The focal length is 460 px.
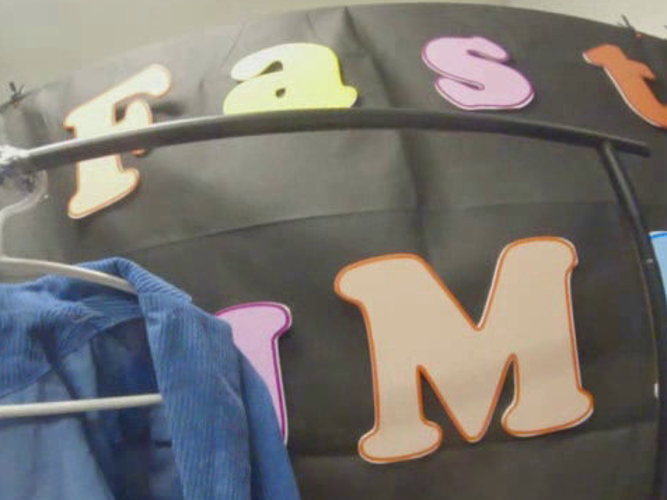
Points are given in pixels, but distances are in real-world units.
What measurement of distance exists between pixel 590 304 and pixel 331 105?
54.0 cm

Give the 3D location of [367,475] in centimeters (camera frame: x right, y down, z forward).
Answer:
(5.9, 33.9, 53.6)

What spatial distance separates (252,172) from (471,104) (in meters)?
0.41

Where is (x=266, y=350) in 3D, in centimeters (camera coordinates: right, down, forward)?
(-9.2, 15.8, 60.2)

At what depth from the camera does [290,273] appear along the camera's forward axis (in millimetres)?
636

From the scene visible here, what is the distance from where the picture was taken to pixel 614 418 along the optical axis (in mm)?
534

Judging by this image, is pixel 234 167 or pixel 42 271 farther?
pixel 234 167

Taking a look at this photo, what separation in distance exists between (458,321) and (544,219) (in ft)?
0.78

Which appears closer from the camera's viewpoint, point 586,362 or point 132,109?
point 586,362

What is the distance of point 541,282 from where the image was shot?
59.4 centimetres

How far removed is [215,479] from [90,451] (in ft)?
0.27

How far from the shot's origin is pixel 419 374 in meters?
0.56

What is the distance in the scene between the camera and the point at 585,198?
64.9 cm

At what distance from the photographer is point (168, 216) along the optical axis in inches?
27.78

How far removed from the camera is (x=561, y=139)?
0.34 metres

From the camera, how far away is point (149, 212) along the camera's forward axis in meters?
0.71

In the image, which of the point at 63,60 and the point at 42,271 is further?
the point at 63,60
